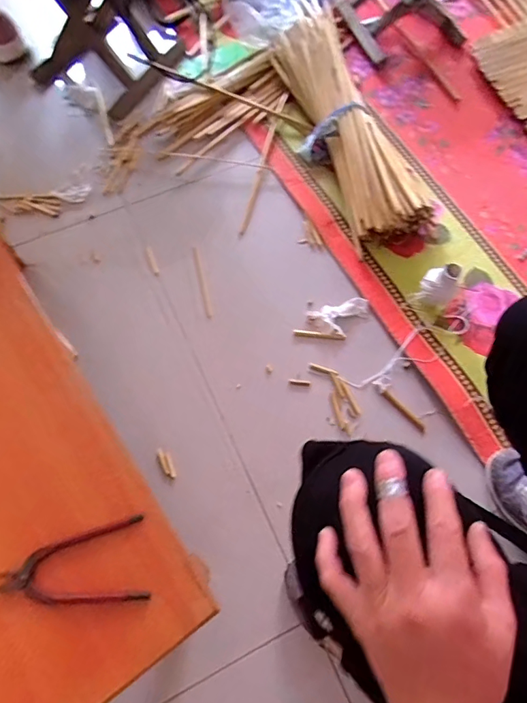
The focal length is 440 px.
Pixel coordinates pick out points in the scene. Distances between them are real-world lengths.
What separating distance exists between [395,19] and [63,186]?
841 mm

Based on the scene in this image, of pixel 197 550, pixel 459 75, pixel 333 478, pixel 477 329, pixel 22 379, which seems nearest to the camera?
pixel 333 478

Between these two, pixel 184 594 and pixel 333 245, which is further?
pixel 333 245

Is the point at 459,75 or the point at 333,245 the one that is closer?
the point at 333,245

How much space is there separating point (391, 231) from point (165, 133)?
504mm

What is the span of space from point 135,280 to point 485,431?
26.19 inches

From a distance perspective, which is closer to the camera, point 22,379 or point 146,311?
point 22,379

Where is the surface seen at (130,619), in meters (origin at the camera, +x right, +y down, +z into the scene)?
(-0.132, 0.266, 0.442)

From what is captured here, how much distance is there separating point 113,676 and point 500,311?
796mm

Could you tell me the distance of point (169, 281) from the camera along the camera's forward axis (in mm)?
819

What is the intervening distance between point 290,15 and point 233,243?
53.2 cm

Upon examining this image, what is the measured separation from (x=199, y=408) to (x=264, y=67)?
0.74 meters

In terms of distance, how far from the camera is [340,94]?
33.01 inches

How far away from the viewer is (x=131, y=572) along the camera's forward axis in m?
0.46

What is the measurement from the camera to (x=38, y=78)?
93.2 centimetres

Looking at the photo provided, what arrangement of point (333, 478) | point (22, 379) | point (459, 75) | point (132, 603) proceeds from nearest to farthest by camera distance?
1. point (333, 478)
2. point (132, 603)
3. point (22, 379)
4. point (459, 75)

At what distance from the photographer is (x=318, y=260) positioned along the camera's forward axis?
2.745 ft

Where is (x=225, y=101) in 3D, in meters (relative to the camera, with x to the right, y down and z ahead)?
(-0.081, -0.527, 0.906)

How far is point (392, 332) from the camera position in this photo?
794 mm

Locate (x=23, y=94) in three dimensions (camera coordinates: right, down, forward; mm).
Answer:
(-511, -547, 912)

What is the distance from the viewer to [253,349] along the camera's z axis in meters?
0.78

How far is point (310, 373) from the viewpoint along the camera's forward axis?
76.9 cm

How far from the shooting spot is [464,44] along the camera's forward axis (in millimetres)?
968
